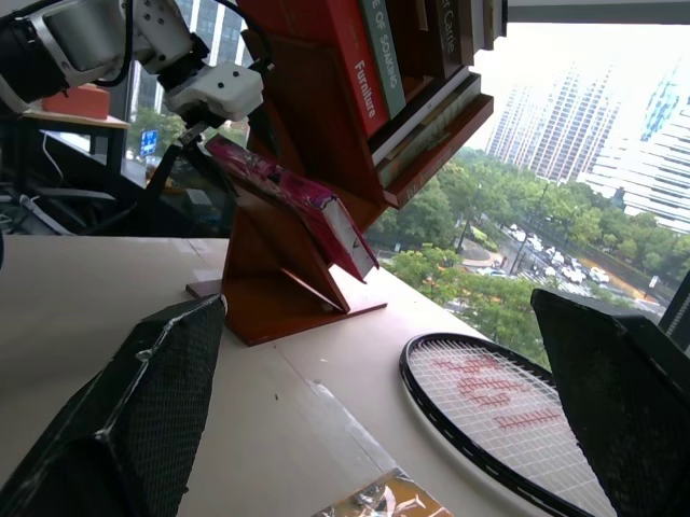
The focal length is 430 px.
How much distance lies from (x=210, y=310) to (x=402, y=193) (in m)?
0.494

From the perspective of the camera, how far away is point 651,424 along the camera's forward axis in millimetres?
63

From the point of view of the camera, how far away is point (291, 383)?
17.98 inches

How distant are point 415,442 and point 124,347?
0.395 metres

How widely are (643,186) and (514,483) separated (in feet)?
3.085

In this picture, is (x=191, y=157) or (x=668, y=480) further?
(x=191, y=157)

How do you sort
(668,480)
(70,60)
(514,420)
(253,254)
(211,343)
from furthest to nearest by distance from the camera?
(253,254) → (514,420) → (70,60) → (211,343) → (668,480)

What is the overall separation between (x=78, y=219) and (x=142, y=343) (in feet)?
3.787

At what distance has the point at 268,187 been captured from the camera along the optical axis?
0.471 m

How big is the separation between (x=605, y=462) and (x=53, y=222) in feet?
4.014

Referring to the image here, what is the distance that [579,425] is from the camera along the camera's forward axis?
3.19 inches

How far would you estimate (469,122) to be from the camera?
583 mm

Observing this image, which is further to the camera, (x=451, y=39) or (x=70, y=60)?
(x=451, y=39)

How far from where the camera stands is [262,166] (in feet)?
1.477

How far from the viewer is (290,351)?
51.0 cm

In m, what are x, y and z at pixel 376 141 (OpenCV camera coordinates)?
(0.043, -0.148, 0.533)

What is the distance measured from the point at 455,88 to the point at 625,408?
57.3 centimetres

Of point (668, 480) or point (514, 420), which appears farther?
point (514, 420)

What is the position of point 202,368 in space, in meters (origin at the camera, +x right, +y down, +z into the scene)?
(-0.029, 0.023, 0.089)

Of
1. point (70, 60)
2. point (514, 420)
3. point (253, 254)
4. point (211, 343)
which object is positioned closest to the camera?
point (211, 343)

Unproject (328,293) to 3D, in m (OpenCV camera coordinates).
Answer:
(-0.020, 0.048, 0.613)

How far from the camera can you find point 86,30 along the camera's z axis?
32.9 centimetres

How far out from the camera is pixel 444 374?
51.9 centimetres
